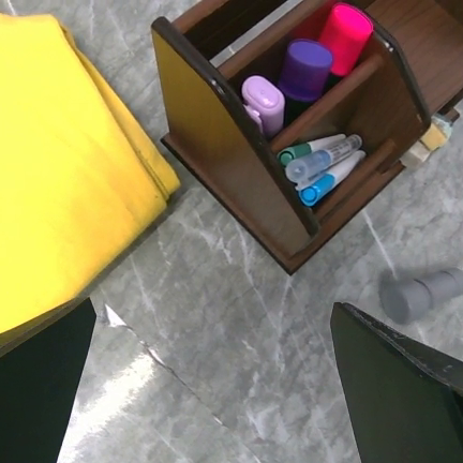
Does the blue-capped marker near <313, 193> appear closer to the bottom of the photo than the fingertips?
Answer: Nope.
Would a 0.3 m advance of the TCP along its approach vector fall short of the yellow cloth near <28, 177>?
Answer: Nope.
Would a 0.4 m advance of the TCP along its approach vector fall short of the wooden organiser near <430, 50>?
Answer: Nope.
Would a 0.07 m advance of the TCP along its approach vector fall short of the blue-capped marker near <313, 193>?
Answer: Yep.
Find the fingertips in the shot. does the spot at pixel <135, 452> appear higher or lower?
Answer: In the shot, the spot at pixel <135, 452> appears lower than the fingertips.
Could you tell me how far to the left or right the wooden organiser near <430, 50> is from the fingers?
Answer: Maybe 13.4 cm right.
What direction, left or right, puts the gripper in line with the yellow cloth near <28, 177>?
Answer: Pretty sure it's left.
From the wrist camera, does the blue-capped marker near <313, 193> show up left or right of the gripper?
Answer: Confirmed: right.
